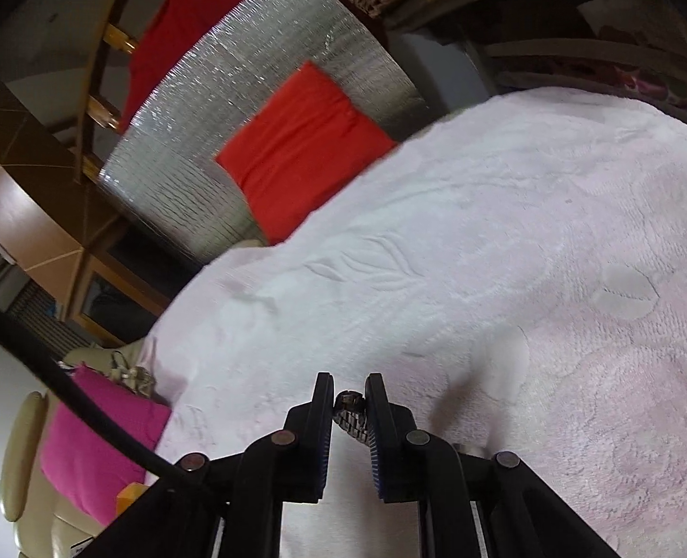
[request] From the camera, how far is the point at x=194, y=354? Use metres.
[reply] 0.568
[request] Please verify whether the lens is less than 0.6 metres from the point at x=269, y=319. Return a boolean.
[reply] true
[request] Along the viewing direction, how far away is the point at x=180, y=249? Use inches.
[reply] 39.1
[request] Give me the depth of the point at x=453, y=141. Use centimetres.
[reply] 38.4
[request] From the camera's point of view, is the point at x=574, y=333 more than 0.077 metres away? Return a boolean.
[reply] true
